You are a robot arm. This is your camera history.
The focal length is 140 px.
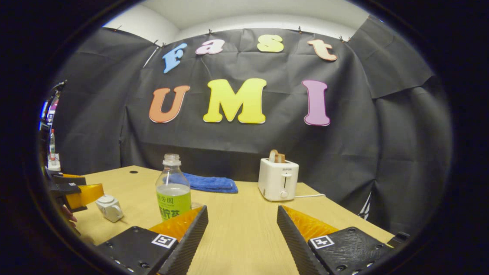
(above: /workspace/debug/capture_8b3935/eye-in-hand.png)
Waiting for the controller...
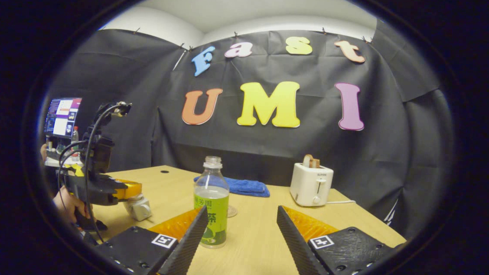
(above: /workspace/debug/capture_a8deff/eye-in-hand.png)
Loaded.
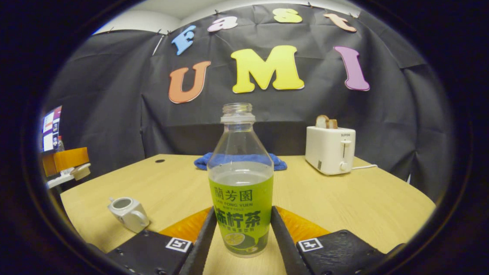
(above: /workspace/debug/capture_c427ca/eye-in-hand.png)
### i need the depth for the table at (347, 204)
The image puts the table at (347, 204) at a depth of 20.4cm.

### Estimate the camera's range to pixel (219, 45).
Pixel (219, 45) sits 72.3cm from the camera.

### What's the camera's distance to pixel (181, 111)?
Pixel (181, 111) sits 80.0cm from the camera.

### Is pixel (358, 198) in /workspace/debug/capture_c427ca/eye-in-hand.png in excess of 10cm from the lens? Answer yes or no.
Yes.

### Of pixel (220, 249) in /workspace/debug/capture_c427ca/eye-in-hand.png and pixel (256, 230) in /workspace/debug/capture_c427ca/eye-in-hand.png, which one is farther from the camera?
Between pixel (256, 230) in /workspace/debug/capture_c427ca/eye-in-hand.png and pixel (220, 249) in /workspace/debug/capture_c427ca/eye-in-hand.png, the object deeper in the scene is pixel (220, 249) in /workspace/debug/capture_c427ca/eye-in-hand.png.

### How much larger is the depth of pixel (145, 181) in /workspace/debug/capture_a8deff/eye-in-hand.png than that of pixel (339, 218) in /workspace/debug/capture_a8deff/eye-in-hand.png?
With pixel (339, 218) in /workspace/debug/capture_a8deff/eye-in-hand.png set to zero depth, pixel (145, 181) in /workspace/debug/capture_a8deff/eye-in-hand.png sits at 21.6cm.

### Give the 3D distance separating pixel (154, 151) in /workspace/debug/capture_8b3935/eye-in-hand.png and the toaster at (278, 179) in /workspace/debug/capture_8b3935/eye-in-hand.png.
The 3D distance between pixel (154, 151) in /workspace/debug/capture_8b3935/eye-in-hand.png and the toaster at (278, 179) in /workspace/debug/capture_8b3935/eye-in-hand.png comes to 81.7cm.

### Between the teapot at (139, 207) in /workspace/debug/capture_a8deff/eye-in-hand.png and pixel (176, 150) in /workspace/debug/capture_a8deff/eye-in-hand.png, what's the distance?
distance from the teapot at (139, 207) in /workspace/debug/capture_a8deff/eye-in-hand.png to pixel (176, 150) in /workspace/debug/capture_a8deff/eye-in-hand.png is roughly 79.0cm

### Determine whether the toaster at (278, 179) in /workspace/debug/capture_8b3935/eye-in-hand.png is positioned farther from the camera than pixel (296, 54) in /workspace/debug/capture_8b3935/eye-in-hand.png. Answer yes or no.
No.

